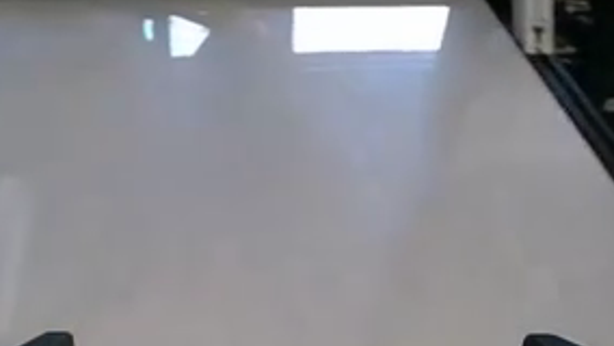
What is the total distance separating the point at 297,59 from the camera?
524mm

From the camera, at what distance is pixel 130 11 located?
561 mm

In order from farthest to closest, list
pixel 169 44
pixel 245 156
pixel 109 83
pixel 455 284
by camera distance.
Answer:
pixel 169 44 > pixel 109 83 > pixel 245 156 > pixel 455 284

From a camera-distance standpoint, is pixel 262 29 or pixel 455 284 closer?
pixel 455 284

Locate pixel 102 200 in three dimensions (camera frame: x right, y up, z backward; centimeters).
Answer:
(-11.5, -1.5, -38.3)

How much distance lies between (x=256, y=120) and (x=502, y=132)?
0.518ft

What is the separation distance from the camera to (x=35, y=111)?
1.452ft

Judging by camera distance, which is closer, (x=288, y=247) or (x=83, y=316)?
(x=83, y=316)

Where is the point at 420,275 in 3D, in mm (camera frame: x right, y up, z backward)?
(56, -53, -364)

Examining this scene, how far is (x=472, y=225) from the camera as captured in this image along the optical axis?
399mm

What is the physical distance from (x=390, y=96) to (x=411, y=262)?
0.159 m

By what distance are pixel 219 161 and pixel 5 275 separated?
144mm

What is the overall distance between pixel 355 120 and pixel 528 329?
183mm

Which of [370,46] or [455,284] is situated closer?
[455,284]

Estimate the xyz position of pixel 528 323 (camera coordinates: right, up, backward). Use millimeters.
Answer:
(105, -73, -347)

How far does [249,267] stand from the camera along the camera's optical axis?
1.163 feet

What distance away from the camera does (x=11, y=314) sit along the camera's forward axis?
312mm

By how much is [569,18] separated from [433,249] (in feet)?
1.280

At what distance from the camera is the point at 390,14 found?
0.594 meters

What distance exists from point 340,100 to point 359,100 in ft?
0.043

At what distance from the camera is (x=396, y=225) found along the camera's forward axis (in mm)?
392

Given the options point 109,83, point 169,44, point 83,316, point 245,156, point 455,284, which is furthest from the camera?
point 169,44

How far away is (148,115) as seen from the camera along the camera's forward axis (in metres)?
0.452
